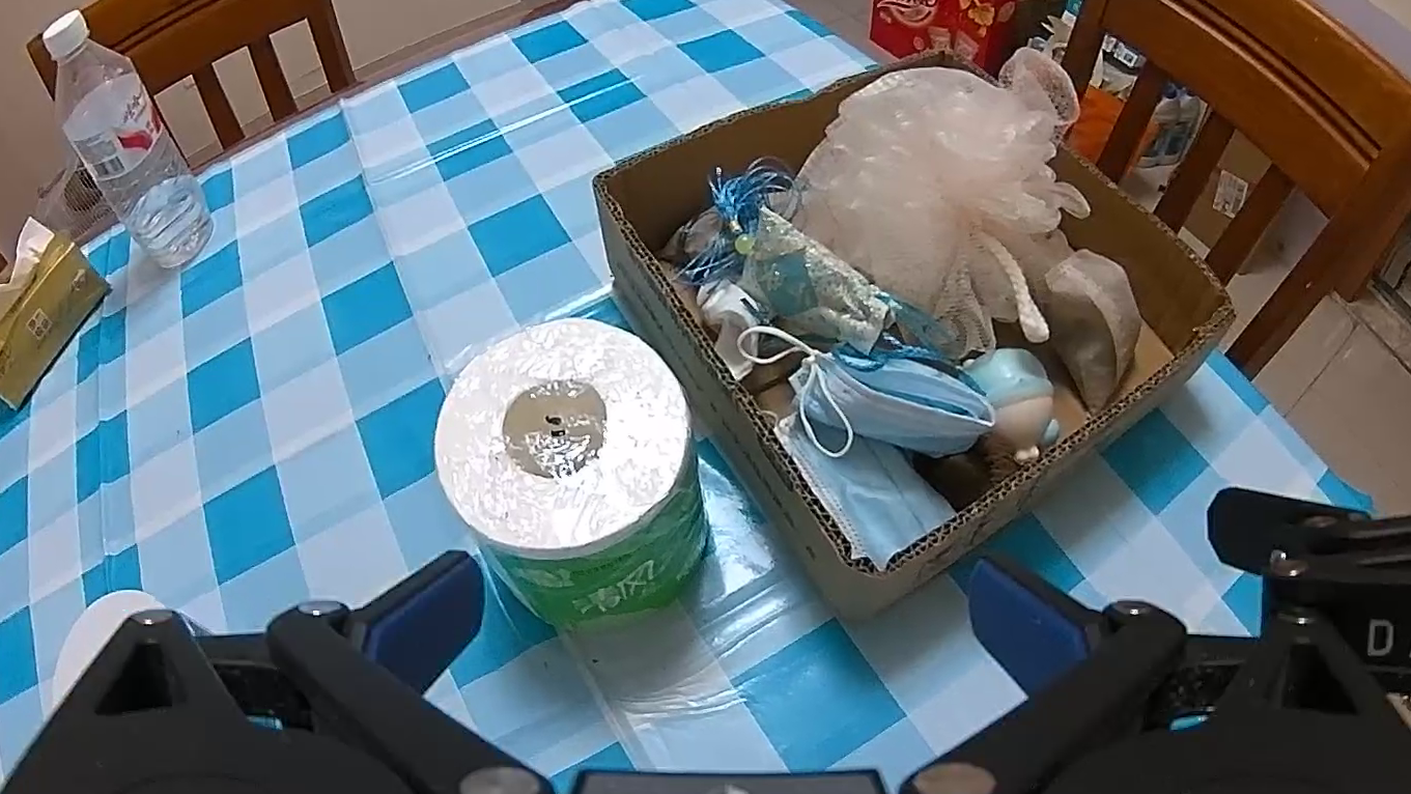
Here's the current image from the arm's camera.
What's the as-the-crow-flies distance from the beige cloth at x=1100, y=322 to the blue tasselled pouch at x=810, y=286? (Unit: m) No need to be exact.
about 0.15 metres
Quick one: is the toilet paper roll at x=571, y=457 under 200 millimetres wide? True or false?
true
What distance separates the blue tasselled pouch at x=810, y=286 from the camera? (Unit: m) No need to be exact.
about 0.35 metres
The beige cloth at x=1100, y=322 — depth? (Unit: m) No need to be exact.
about 0.36 metres
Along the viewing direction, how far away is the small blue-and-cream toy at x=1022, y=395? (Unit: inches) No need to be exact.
about 13 inches
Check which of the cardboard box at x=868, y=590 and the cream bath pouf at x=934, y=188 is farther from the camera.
the cream bath pouf
